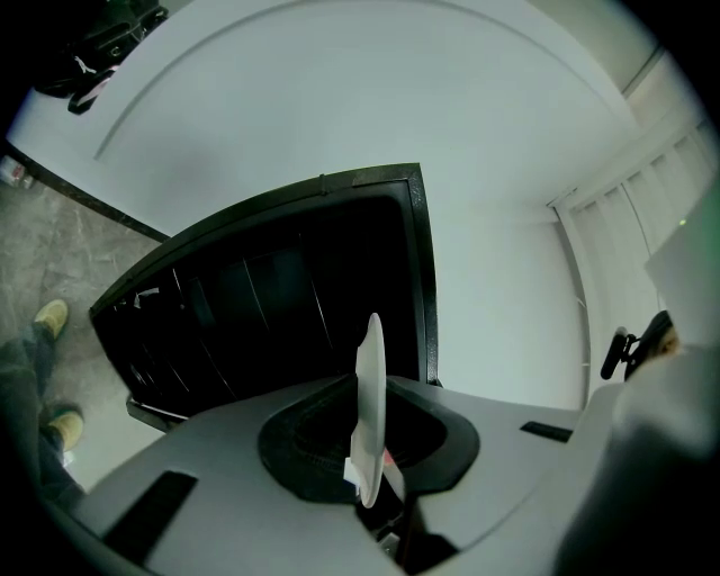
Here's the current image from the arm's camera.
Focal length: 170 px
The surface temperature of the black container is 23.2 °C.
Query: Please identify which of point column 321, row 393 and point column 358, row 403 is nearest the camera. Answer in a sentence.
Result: Between point column 321, row 393 and point column 358, row 403, the lens is nearest to point column 321, row 393.
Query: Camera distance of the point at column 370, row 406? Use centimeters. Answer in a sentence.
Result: Judging by eye, the point at column 370, row 406 is 8.7 cm from the camera.
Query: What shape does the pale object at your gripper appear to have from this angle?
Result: It looks long, thin and slightly curved, with a rounded top end.
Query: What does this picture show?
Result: A wide-angle view shows a pale, thin-edged object at the gripper, above a white surface with a large black open container on it.
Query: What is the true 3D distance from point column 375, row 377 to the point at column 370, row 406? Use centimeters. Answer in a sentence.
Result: A string stretched from point column 375, row 377 to the point at column 370, row 406 would measure 1.8 cm.
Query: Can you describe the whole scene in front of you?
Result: A pale, thin object seen nearly edge-on is at the gripper, with a large black open container just beyond it on a white surface. On the left, someone's legs and tan shoes are visible on a grey floor. Dark items sit in the upper left corner, and white panelled structures are on the right.
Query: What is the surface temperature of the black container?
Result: The black container's surface temperature is 23.2 °C.
